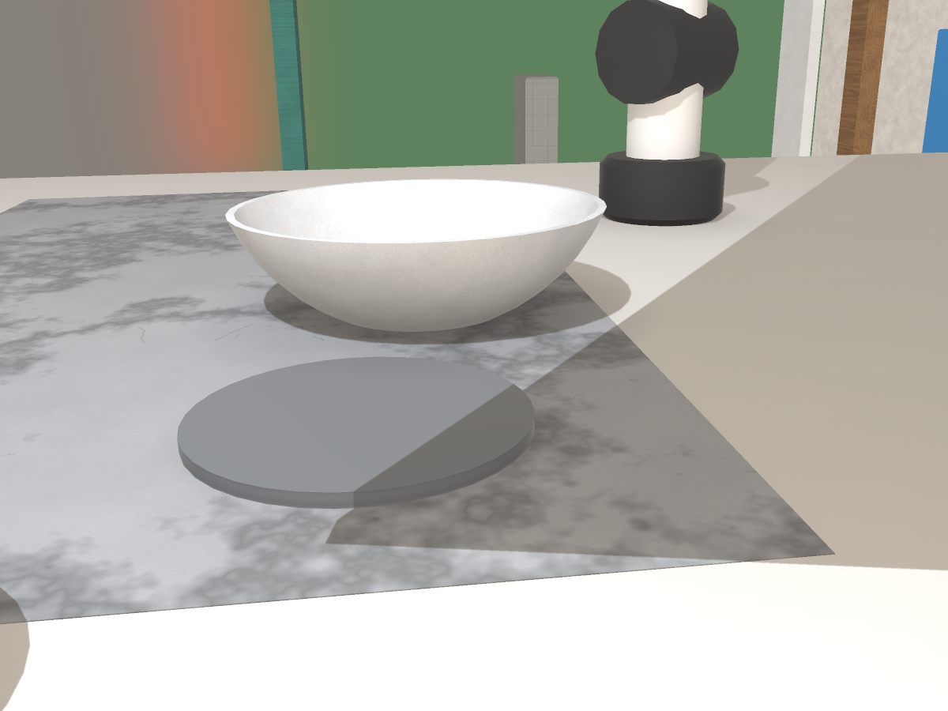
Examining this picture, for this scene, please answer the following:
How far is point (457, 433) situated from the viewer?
237mm

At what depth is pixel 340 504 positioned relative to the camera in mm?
208

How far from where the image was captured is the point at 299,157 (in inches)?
94.48

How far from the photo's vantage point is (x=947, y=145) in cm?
287.4

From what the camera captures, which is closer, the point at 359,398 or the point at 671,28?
the point at 359,398

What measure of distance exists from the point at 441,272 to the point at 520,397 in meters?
0.057

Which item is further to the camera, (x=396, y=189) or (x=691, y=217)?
(x=691, y=217)

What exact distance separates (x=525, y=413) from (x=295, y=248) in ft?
0.328

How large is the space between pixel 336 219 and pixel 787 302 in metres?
0.189

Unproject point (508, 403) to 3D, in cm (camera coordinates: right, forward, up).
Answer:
(0.9, 25.6, -1.3)

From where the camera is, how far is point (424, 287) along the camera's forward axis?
301 mm

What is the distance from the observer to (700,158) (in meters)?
0.520

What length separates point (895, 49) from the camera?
4716 millimetres

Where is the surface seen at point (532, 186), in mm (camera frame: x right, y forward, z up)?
(25, 400, 72)

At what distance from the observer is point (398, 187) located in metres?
0.416

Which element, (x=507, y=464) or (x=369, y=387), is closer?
(x=507, y=464)

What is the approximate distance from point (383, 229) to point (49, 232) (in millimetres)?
232
